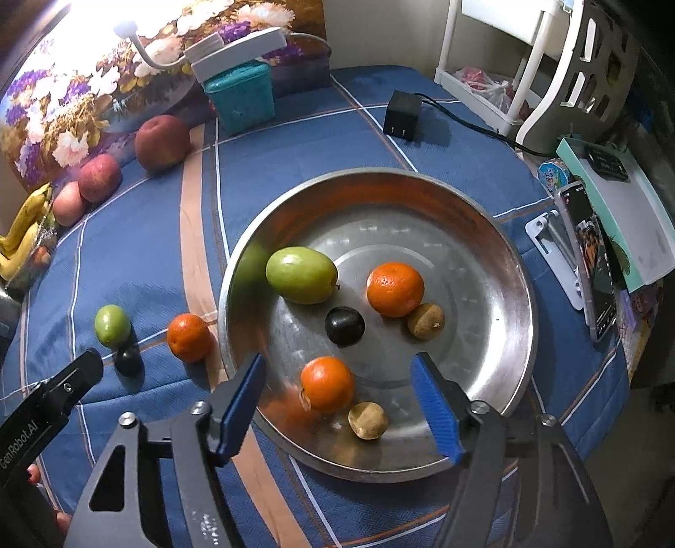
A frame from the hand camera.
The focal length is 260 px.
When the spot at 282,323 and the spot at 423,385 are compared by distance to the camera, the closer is the spot at 423,385.
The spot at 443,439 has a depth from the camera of seven centimetres.
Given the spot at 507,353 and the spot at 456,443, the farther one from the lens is the spot at 507,353.
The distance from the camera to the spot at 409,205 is twenty-one centimetres.
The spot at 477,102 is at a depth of thirty-three centimetres.
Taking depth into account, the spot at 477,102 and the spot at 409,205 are thirty-six centimetres apart.
